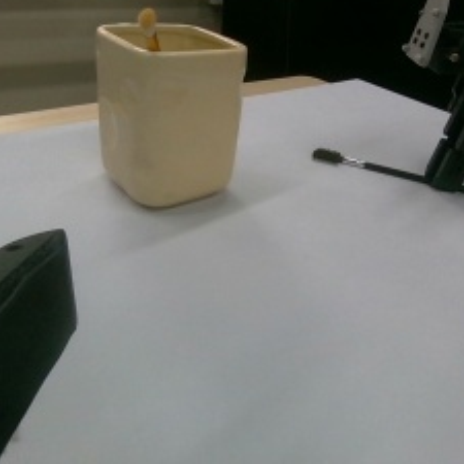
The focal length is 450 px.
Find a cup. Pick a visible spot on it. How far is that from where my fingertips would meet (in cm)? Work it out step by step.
Where the fingertips would meet: at (278, 242), depth ≈ 11.2 cm
Cup: at (168, 89), depth ≈ 26.5 cm
Ahead = object depth - fingertip depth = 26.5 - 11.2 = 15.3 cm
Right of the fingertips ≈ -5.1 cm
Down from the fingertips ≈ -8.2 cm
Straight-line distance = √(ahead² + right² + down²) = √(15.3² + (-5.1)² + (-8.2)²) = 18.1 cm
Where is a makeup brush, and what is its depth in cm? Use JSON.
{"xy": [147, 19], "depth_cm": 24.0}
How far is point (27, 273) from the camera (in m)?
0.074
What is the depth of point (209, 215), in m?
0.320
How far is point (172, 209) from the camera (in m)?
0.321
